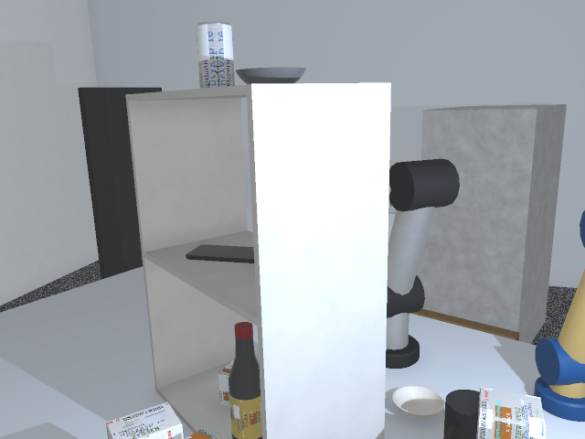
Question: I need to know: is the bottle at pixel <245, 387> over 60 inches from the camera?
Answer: No

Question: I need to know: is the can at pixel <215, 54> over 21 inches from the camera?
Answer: Yes

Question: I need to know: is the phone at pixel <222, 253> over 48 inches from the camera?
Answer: No

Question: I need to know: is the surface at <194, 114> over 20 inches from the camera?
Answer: Yes

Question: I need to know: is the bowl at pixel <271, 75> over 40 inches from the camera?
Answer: No

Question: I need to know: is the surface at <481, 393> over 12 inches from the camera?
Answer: Yes

